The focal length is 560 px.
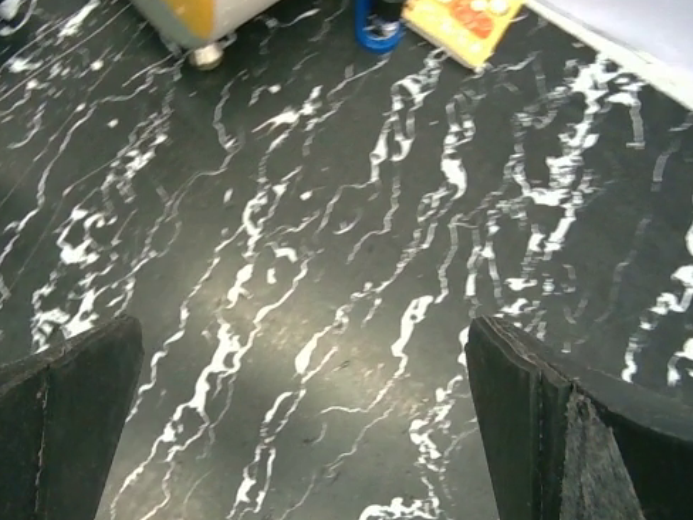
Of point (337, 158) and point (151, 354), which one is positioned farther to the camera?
point (337, 158)

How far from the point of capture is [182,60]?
0.43m

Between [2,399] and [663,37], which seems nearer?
[2,399]

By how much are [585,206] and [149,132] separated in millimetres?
356

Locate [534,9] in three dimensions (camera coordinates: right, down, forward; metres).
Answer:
(0.166, -0.222, 0.496)

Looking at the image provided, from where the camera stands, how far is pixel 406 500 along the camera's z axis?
1.321ft

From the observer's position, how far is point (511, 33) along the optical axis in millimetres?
488

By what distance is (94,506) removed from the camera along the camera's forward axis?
0.12 meters

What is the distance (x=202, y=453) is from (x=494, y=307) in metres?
0.24

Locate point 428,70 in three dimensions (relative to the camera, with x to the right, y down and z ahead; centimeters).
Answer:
(6.8, -15.8, 46.8)

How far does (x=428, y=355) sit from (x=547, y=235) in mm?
142

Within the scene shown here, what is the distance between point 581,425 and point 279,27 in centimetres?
43.3

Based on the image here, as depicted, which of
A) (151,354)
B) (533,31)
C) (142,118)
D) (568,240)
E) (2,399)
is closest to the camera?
(2,399)

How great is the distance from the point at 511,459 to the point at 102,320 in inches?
13.52

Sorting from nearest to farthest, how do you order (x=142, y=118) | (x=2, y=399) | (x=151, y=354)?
(x=2, y=399)
(x=151, y=354)
(x=142, y=118)

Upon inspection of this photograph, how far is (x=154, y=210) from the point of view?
0.41 metres

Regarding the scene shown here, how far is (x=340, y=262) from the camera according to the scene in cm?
42.6

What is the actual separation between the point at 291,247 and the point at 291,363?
0.280 feet

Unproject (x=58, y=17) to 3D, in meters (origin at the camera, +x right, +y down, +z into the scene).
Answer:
(-0.222, -0.187, 0.423)

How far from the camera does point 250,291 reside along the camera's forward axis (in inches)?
16.17

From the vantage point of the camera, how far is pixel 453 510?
40.7cm

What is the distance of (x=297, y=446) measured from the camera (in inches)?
15.62

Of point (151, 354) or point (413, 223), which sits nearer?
point (151, 354)
